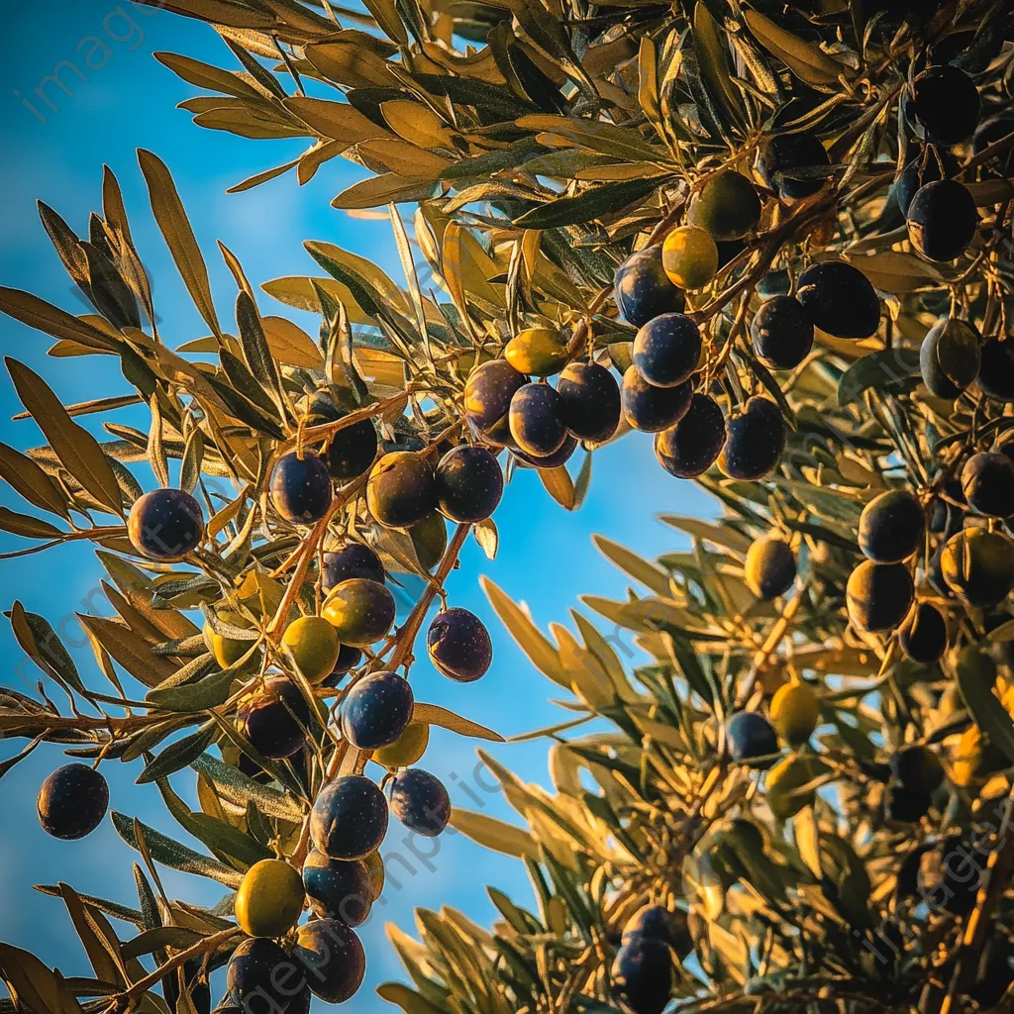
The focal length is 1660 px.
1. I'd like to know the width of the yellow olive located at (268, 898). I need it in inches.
0.6
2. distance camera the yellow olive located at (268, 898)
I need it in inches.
15.2
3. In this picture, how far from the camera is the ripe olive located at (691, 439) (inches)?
17.1
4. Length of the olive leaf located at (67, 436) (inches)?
1.9
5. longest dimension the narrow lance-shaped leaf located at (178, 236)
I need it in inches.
2.0
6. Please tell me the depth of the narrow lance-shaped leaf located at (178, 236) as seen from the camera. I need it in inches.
16.7
